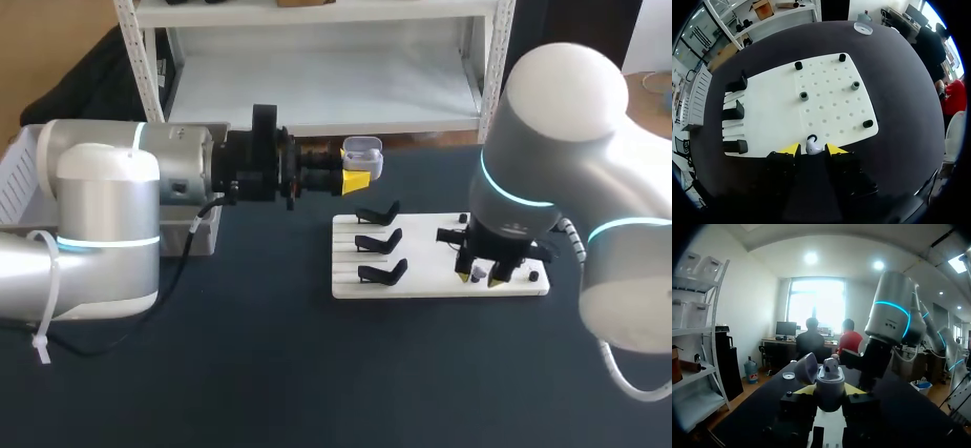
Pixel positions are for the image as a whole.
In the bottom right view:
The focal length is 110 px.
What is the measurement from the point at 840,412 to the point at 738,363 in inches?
85.13

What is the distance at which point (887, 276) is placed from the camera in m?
0.204

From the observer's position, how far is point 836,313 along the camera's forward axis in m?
2.895

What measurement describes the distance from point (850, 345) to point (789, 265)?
2.341m

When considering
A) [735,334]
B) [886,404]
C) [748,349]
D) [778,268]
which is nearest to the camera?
[886,404]

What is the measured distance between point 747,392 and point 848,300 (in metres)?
3.086

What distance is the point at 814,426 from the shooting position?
194mm

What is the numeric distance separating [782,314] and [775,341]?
1.098 m

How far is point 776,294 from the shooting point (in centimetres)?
285.2

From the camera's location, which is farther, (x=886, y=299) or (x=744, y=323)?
(x=744, y=323)

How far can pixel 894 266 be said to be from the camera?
1.684 meters

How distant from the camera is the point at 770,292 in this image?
2.502 metres

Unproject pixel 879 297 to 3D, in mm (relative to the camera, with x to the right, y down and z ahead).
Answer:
(133, -94, 219)

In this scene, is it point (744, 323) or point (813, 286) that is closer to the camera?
point (744, 323)

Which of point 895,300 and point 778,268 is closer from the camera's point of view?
point 895,300

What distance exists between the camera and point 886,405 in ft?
0.852

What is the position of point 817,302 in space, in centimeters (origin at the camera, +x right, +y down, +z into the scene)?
(-13.8, -93.9, 294.3)

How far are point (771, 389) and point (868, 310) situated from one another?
2986mm

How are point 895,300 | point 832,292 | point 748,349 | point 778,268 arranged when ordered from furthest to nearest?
point 832,292 → point 778,268 → point 748,349 → point 895,300

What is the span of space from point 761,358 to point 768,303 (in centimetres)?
140.5

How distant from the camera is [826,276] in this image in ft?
9.214

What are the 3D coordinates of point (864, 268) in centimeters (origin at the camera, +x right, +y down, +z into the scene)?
(99.2, -165.0, 214.7)

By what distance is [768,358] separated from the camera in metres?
2.074
